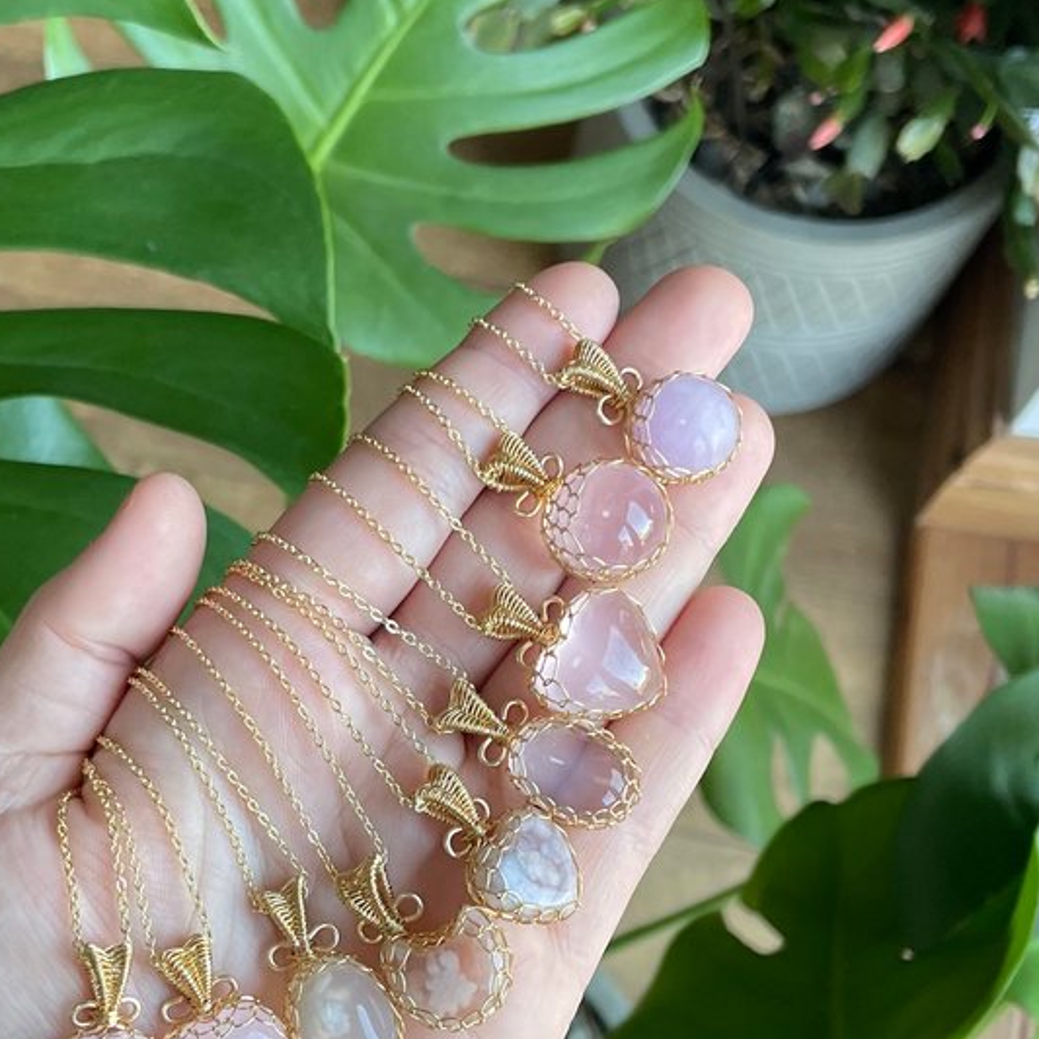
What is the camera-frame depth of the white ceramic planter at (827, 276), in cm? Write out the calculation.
Edges: (602, 253), (973, 251)
Physical size across the view ≈ 9.3 cm
Size in the image = √((973 − 602)² + (253 − 251)²) = 371 px
Focal length ≈ 1950 px
Depth = focal length × physical size / size in the image = 1950 × 9.3 / 371 = 48.9 cm
